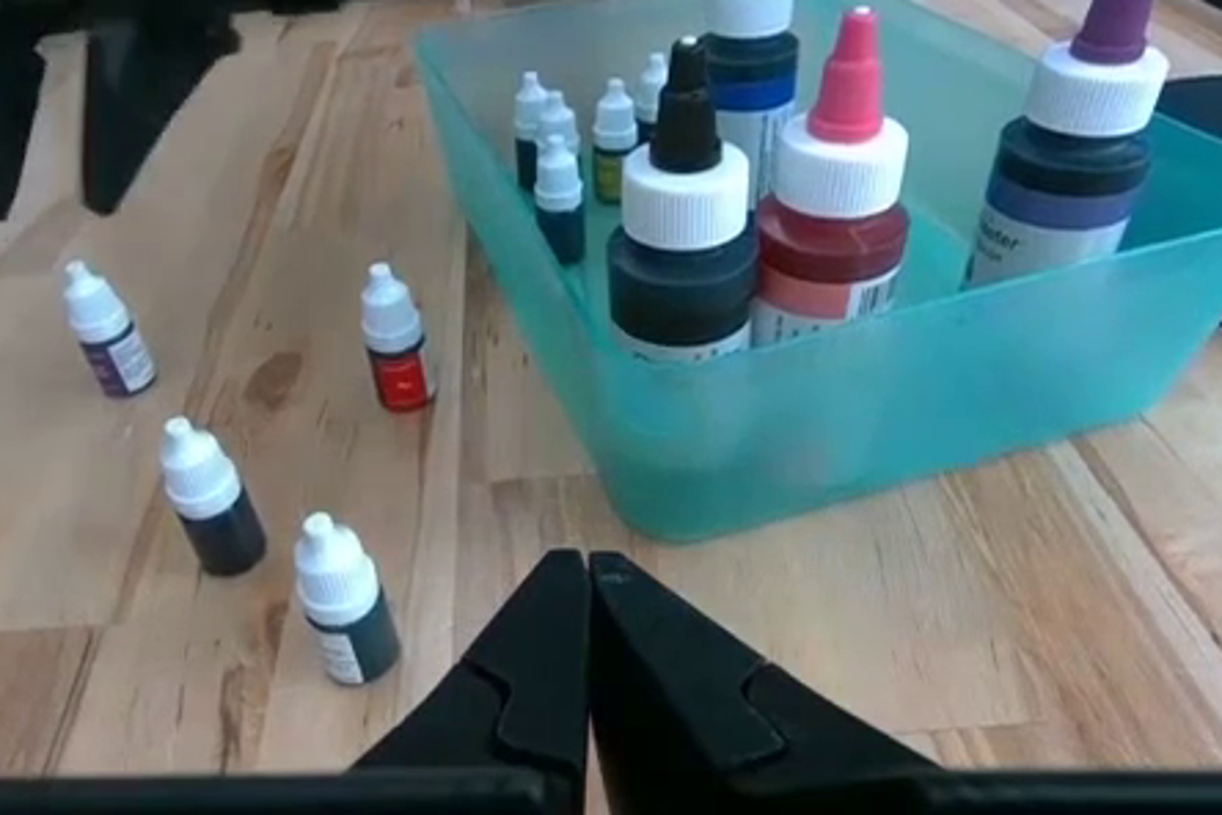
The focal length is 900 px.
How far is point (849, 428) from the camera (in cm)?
21.9
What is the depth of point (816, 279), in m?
0.202
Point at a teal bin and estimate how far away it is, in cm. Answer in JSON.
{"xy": [733, 441], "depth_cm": 20.8}
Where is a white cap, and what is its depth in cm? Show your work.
Pixel: (337, 568)
Edges: (332, 520), (341, 624)
Size in pixels = sqrt((341 - 332)**2 + (624 - 520)**2) = 104 px
Actual size ~ 2.4 cm
Depth = focal length * actual size / size in pixels = 900 * 2.4 / 104 = 20.8 cm
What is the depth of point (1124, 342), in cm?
23.0
